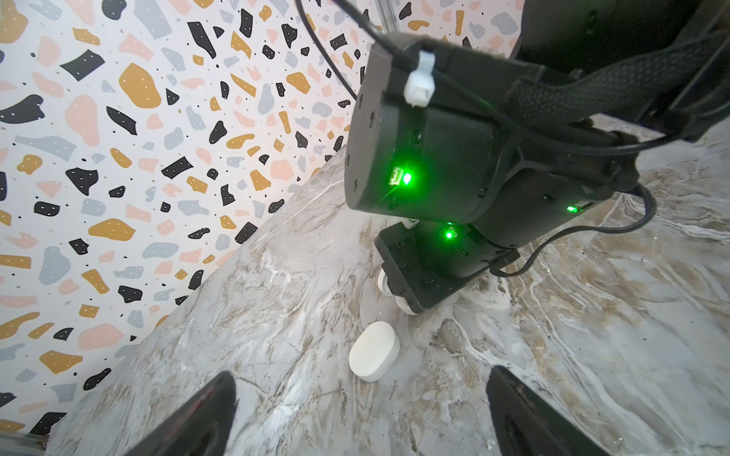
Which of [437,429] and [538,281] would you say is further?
[538,281]

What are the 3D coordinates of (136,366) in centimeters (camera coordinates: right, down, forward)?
(-43.3, 22.7, 49.2)

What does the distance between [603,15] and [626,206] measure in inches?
10.62

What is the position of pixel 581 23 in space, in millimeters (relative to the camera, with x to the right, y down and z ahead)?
(86, -79, 99)

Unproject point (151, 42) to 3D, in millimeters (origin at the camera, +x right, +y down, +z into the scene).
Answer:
(-376, -334, 461)

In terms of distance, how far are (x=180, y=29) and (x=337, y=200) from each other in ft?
1.366

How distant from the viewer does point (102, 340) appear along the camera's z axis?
51.7 centimetres

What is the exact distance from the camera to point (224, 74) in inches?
21.24

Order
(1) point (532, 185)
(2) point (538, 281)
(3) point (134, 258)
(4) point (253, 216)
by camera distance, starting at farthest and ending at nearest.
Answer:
1. (4) point (253, 216)
2. (3) point (134, 258)
3. (2) point (538, 281)
4. (1) point (532, 185)

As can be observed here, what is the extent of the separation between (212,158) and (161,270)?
253 mm

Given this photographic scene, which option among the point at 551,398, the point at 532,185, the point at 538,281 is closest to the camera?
the point at 532,185

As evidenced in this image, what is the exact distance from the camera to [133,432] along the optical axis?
1.262 ft

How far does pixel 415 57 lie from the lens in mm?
81

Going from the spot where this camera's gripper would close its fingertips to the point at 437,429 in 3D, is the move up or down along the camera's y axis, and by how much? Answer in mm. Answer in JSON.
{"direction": "down", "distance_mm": 103}

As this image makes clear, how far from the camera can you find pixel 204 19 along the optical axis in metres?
0.497

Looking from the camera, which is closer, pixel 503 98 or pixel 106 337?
pixel 503 98

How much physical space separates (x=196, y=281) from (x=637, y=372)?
72.5 centimetres

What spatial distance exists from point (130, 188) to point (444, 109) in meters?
0.620

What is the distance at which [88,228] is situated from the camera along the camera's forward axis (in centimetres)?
46.6

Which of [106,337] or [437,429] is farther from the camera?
[106,337]

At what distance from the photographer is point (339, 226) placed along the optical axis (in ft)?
1.595

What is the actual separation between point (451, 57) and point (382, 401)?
0.888 ft

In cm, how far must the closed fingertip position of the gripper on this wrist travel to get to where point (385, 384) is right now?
19.5

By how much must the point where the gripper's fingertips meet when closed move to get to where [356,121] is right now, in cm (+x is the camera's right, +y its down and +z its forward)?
(-0.1, -10.2, 2.4)

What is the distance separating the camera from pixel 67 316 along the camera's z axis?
1.560 feet

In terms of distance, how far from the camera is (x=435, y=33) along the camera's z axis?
697mm

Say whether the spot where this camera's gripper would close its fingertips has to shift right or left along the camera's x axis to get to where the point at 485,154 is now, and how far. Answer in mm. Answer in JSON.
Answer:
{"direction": "right", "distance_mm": 50}
